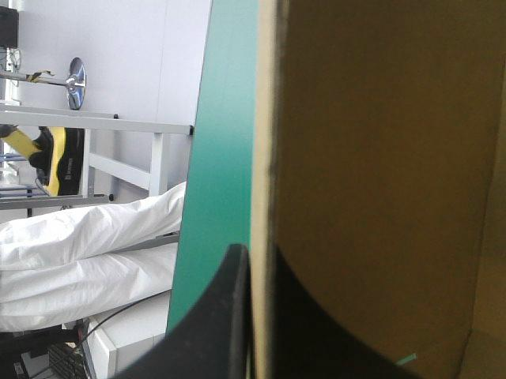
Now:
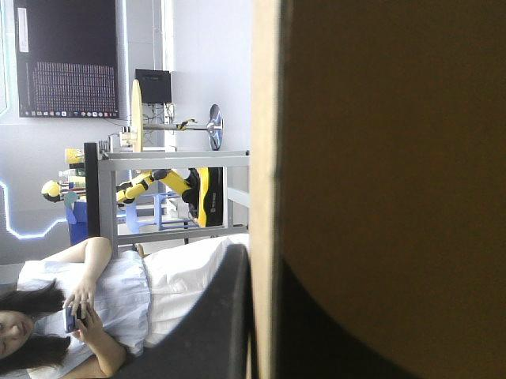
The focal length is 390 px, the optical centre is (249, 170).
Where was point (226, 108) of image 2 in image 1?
[92, 64]
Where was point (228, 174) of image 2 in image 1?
[91, 138]
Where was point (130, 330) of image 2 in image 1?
out of view
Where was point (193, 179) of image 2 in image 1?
[44, 141]
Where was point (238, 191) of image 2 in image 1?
[102, 157]
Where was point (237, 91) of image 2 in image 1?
[107, 46]
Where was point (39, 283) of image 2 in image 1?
out of view
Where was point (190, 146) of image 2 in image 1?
[42, 102]
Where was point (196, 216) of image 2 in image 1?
[46, 183]
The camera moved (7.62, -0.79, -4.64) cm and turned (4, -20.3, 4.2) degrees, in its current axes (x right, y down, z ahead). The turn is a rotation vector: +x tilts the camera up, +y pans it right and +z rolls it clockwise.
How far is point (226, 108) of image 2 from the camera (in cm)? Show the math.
In image 1: (92, 64)
Lens distortion: small
Without the rotation = (92, 64) rotated by (-4, 20.3, -4.2) degrees = (233, 106)
Parallax in x = 233 - 226 = 7 px, too small to triangulate
Depth ≈ 323.9 cm
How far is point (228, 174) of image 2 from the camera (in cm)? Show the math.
In image 1: (91, 138)
Lens distortion: small
Without the rotation = (91, 138) rotated by (-4, 20.3, -4.2) degrees = (236, 173)
Parallax in x = 236 - 228 = 8 px, too small to triangulate
Depth ≈ 304.4 cm
